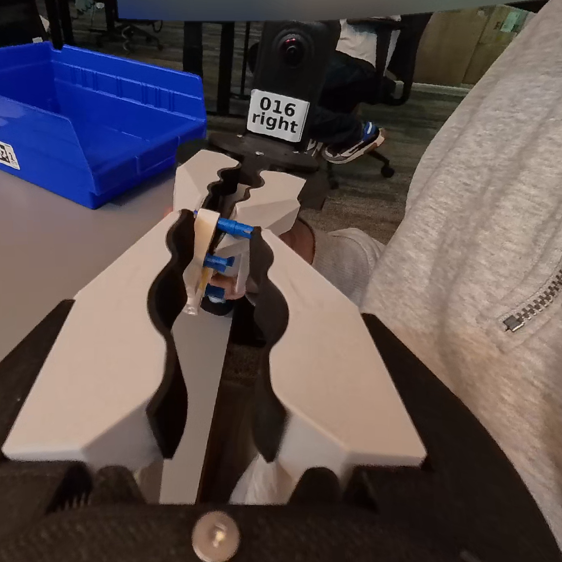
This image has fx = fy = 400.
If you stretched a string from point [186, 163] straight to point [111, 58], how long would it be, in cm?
44.4 cm

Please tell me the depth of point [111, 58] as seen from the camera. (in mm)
514 mm

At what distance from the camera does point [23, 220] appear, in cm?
37.1 cm

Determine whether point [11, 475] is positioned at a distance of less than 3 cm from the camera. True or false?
false

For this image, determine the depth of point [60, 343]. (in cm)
7.8 cm

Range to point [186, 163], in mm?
202 mm

